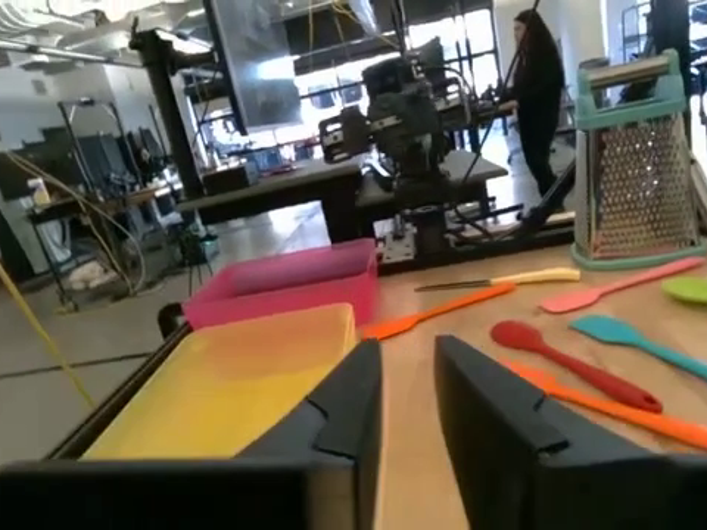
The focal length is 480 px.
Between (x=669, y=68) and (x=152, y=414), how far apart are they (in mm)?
680

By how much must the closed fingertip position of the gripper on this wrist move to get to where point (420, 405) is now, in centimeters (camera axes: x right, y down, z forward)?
(4.8, 10.4, 31.1)

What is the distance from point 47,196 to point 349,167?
4.425 m

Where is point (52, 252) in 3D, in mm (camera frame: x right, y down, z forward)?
(-2919, -121, 4623)

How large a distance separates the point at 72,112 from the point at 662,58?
5360 millimetres

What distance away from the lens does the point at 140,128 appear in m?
5.078

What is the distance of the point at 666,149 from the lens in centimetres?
56.7

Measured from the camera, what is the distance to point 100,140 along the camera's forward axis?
462.1cm

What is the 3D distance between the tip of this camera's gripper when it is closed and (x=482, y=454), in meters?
0.036

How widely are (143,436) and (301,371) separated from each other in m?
0.170

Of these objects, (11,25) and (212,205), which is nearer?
(212,205)

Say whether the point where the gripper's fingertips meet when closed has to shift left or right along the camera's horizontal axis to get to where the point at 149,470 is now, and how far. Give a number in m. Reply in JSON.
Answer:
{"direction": "left", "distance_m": 0.027}

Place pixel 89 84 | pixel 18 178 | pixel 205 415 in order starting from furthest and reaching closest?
pixel 89 84 → pixel 18 178 → pixel 205 415

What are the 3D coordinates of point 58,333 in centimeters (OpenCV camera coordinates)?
(-239.3, 55.6, 385.7)

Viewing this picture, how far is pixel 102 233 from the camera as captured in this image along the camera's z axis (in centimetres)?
447.7

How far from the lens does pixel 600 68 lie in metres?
0.579

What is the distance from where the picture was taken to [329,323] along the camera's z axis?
517 millimetres

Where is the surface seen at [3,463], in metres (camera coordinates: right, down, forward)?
(-1.609, 0.912, 2.178)

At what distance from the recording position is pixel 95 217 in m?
4.428

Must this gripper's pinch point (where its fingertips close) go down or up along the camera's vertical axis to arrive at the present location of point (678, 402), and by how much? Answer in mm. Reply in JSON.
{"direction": "down", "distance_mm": 81}

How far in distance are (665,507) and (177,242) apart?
16.242 feet

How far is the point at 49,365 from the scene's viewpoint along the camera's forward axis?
319.9 centimetres

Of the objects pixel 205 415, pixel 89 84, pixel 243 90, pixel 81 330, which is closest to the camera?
pixel 205 415

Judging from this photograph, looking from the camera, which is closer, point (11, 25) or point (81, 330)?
point (81, 330)

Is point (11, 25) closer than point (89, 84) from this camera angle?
Yes

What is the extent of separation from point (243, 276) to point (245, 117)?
40.2 centimetres

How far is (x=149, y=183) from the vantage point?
15.858ft
